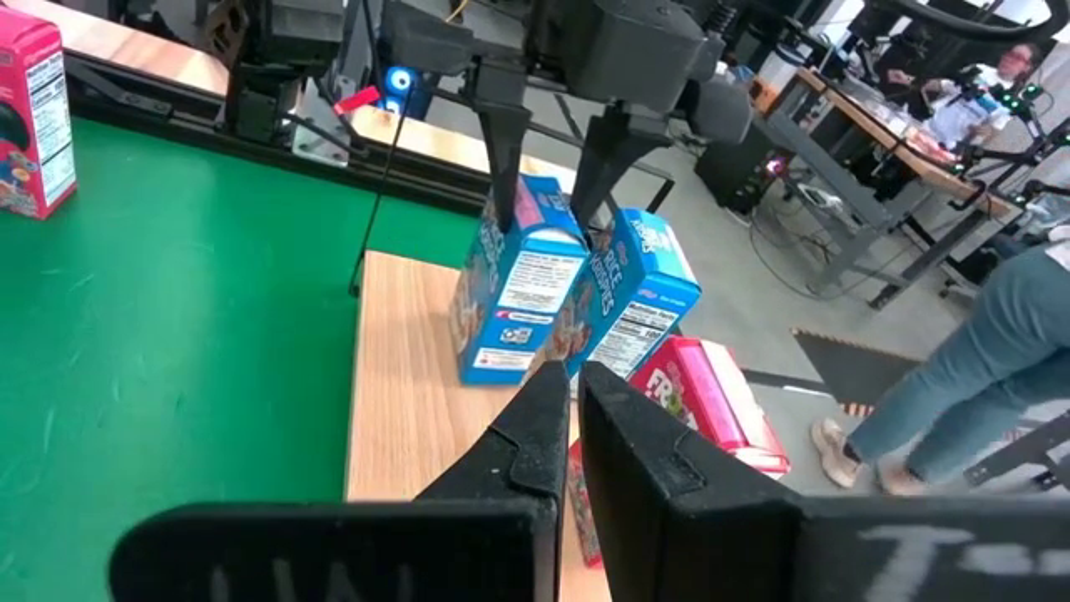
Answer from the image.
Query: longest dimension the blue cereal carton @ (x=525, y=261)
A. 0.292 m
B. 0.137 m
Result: B.
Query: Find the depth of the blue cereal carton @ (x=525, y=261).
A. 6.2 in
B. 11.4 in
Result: B.
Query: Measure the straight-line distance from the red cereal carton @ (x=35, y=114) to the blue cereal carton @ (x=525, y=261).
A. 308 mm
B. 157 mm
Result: A.
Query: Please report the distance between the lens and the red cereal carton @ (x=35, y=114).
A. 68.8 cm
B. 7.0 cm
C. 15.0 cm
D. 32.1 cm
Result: D.
